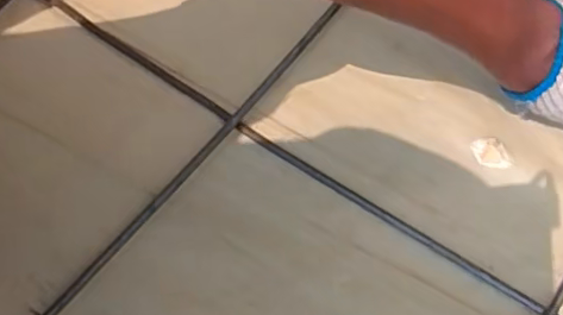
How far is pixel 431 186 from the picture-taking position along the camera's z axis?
1.564 ft

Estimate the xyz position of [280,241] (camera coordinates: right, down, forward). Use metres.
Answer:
(0.000, 0.060, 0.475)

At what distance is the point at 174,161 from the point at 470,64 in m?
0.238

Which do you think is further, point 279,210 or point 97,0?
point 97,0

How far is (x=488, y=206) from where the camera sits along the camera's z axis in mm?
466

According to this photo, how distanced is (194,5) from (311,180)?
0.583 ft

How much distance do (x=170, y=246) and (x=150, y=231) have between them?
0.060ft

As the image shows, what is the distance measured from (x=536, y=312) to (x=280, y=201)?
0.196m

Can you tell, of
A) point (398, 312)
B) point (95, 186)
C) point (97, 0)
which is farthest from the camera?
point (97, 0)

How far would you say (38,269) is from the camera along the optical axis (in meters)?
0.482

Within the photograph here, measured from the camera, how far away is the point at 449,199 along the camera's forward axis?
471 mm

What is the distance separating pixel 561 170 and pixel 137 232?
30.8cm

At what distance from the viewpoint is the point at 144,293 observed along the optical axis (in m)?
0.464

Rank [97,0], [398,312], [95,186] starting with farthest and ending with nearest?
1. [97,0]
2. [95,186]
3. [398,312]

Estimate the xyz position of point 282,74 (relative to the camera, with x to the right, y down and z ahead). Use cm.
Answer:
(0.2, -6.4, 51.8)

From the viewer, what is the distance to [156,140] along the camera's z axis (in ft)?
1.663

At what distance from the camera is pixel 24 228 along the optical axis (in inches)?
19.48

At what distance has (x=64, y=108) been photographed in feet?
1.720

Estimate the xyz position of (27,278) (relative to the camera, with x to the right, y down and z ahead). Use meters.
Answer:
(-0.173, 0.084, 0.481)

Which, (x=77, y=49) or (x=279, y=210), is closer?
(x=279, y=210)

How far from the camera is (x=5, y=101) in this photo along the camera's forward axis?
1.726 feet

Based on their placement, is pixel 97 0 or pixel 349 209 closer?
pixel 349 209

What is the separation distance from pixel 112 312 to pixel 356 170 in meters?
0.195
